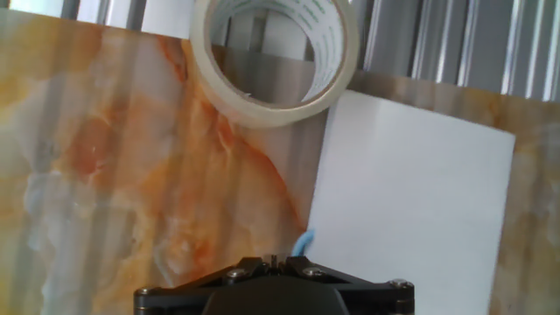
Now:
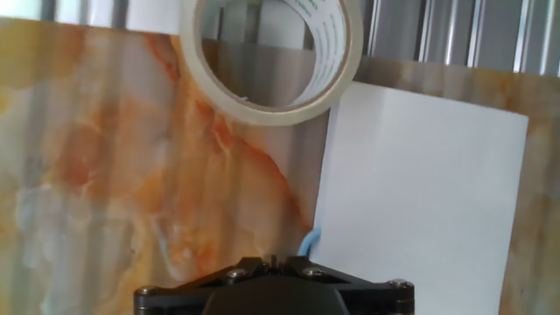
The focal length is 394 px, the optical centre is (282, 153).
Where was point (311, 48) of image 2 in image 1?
[311, 60]
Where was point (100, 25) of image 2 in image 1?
[116, 26]
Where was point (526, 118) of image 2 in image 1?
[512, 136]
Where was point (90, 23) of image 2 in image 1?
[108, 23]
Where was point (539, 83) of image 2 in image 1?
[525, 106]
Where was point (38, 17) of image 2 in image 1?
[59, 15]
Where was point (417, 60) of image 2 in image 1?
[410, 77]
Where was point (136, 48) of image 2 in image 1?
[148, 49]
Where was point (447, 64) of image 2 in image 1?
[438, 82]
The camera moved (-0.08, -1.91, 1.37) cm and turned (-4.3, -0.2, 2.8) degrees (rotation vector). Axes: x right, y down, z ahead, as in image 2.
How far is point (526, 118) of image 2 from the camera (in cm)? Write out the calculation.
In image 1: (512, 136)
Lens distortion: small
Without the rotation = (512, 136) rotated by (4.3, 0.2, -2.8) degrees = (514, 95)
Shift in y = 95 - 118 = -23 px
Pixels from centre = 95 - 153 = -58 px
Depth = (focal length * move down - pixels from centre * move ahead) / shift = (394 * (-1.91) - (-58) * 1.37) / (-23) = (-752.54 - (-79.46)) / (-23) = -673.08 / (-23) = 29.3 cm
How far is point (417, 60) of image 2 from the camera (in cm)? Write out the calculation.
In image 1: (410, 77)
Lens distortion: small
Without the rotation = (410, 77) rotated by (4.3, 0.2, -2.8) degrees = (409, 39)
Shift in y = 39 - 60 = -21 px
Pixels from centre = 39 - 153 = -114 px
Depth = (focal length * move down - pixels from centre * move ahead) / shift = (394 * (-1.91) - (-114) * 1.37) / (-21) = (-752.54 - (-156.18)) / (-21) = -596.36 / (-21) = 28.4 cm
